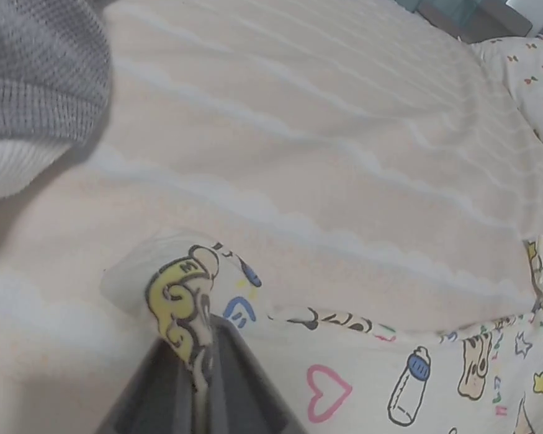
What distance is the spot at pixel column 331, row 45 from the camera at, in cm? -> About 35.4 cm.
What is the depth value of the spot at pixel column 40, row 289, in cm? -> About 9.8 cm.
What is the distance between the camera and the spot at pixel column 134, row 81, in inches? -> About 6.7 in.
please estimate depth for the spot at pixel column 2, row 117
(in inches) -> About 3.0 in.
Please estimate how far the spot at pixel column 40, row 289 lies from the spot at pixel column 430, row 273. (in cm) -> About 21.5 cm.
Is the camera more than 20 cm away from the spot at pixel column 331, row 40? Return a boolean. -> True
